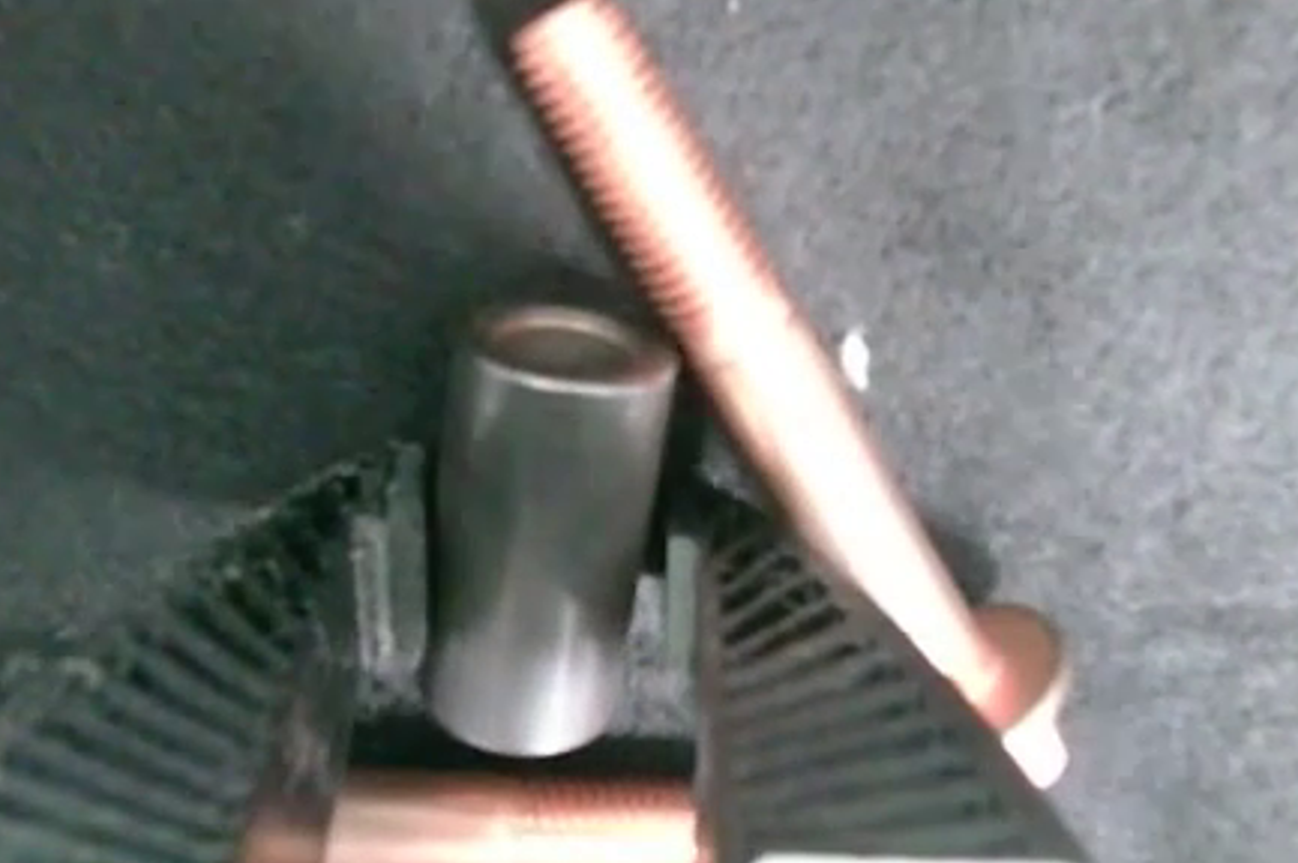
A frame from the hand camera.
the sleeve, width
Roughly 0.020 meters.
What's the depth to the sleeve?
Roughly 0.121 meters.
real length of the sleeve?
Roughly 0.043 meters.
